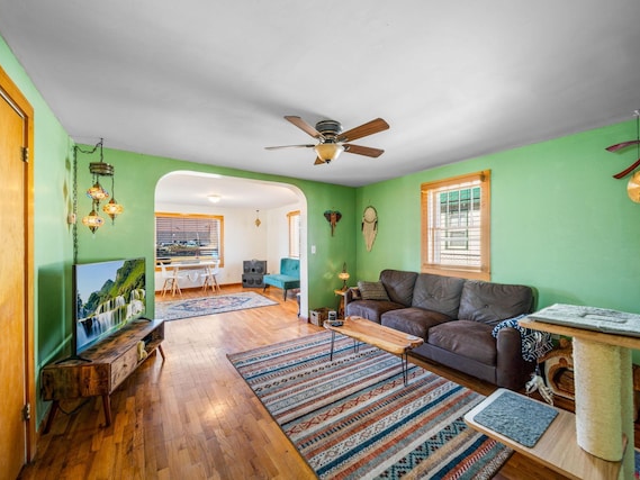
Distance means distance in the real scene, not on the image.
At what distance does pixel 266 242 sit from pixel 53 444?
285 inches

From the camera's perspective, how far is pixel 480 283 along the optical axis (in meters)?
3.37

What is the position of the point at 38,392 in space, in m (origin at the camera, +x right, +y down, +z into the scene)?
(-1.98, 1.08, 1.89)

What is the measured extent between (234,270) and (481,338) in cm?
704

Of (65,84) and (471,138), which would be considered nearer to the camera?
(65,84)

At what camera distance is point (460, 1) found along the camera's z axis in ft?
4.03

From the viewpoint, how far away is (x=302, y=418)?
84.2 inches

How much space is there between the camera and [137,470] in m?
1.64

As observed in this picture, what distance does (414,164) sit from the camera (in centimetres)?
382

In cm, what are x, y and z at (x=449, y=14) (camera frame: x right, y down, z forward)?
(60, -106, 129)

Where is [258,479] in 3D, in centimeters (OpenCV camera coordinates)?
(-36, 140, 159)

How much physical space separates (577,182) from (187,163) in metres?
4.40

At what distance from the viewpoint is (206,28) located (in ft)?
4.47

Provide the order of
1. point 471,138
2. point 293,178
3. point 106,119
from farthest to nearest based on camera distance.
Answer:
point 293,178, point 471,138, point 106,119

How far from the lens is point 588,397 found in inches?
45.4

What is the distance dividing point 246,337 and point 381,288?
2158 millimetres

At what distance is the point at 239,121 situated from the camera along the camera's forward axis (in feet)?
7.93

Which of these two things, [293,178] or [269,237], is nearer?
[293,178]

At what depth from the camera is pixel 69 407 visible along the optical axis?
7.45 ft

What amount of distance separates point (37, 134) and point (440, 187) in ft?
14.0

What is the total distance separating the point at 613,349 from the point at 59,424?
342 centimetres

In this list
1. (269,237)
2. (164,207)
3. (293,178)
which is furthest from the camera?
(269,237)

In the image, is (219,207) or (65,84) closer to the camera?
(65,84)
